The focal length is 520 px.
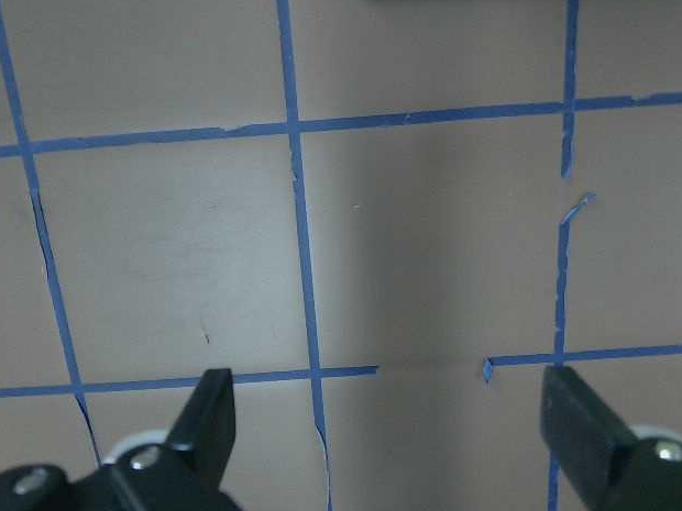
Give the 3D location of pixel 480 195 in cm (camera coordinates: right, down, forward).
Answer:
(12.5, -5.4, 46.0)

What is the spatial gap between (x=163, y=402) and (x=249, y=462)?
0.107 metres

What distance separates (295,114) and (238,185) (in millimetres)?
80

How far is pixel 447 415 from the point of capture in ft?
1.694

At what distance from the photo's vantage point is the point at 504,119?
17.45 inches

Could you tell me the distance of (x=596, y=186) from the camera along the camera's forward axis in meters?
0.456

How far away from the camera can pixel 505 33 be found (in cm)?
42.6

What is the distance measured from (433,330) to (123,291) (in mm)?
297

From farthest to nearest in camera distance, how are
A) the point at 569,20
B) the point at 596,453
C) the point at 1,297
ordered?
the point at 1,297, the point at 569,20, the point at 596,453

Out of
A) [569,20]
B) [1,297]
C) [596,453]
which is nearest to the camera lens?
[596,453]

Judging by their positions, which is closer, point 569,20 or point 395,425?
point 569,20

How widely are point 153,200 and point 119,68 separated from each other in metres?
0.114

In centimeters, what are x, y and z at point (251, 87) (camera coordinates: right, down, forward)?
(-7.6, -14.4, 44.1)

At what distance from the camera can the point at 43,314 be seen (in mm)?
497

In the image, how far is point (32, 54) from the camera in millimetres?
437

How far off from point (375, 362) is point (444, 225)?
0.489 feet

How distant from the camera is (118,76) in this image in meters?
0.440

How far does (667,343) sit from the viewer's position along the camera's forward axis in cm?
49.3

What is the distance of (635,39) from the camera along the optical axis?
16.72 inches

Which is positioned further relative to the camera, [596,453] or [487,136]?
[487,136]

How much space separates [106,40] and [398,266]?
0.318 meters

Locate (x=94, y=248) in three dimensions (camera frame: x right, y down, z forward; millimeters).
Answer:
(-228, -6, 479)

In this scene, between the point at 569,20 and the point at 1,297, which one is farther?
the point at 1,297
